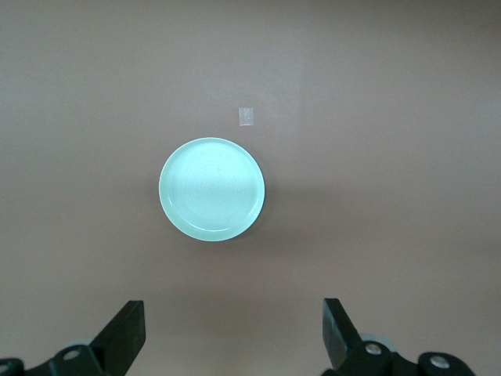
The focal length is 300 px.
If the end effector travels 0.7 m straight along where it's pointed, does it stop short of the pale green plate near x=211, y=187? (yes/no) No.
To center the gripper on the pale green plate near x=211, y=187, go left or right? Left.
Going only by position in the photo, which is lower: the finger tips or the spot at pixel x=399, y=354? The spot at pixel x=399, y=354.
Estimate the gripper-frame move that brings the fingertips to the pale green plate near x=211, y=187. Left 0.064 m, up 0.036 m, forward 0.381 m.
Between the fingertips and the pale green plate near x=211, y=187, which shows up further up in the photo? The pale green plate near x=211, y=187.
